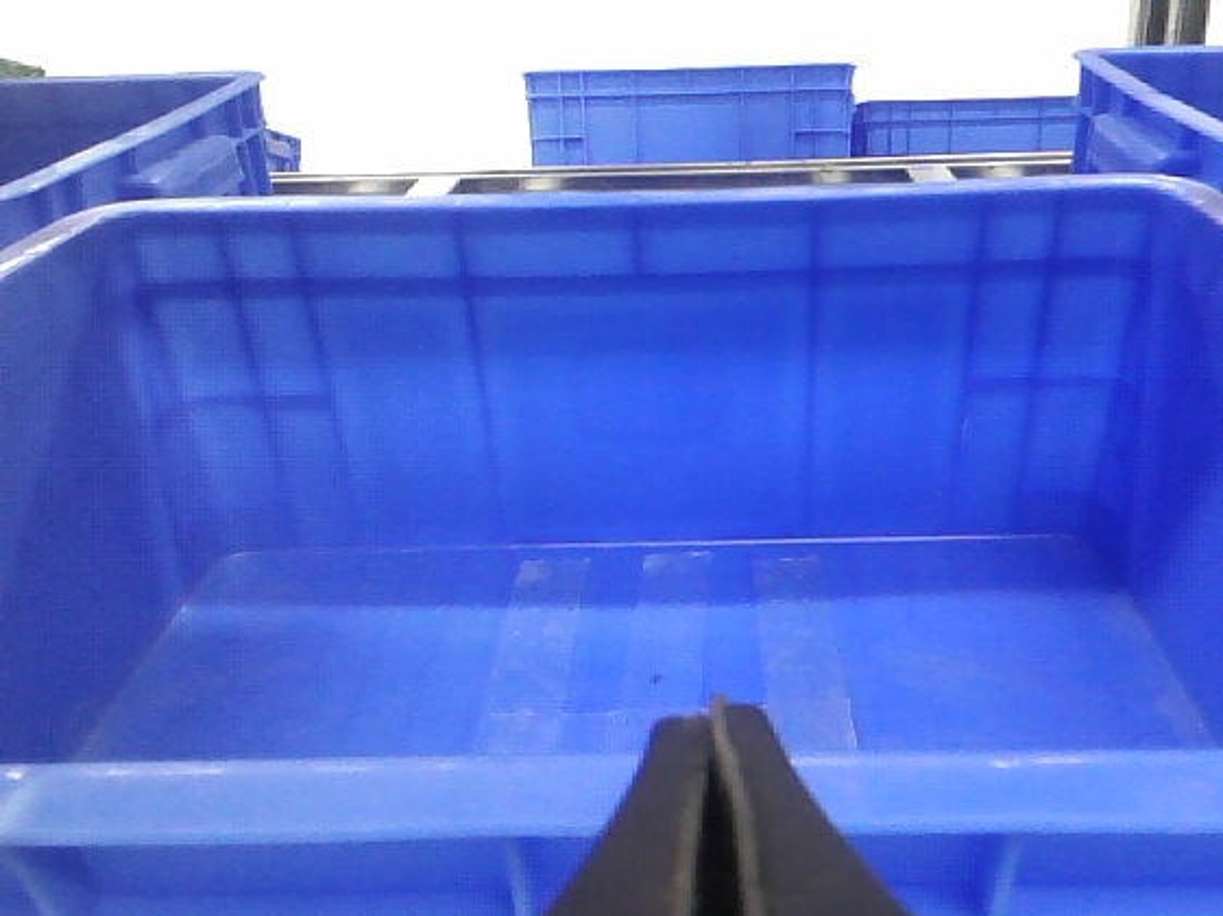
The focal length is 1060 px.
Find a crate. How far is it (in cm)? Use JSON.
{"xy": [748, 110], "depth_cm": 119.9}
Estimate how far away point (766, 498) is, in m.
0.461
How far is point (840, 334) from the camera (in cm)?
42.3
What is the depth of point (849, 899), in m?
0.078
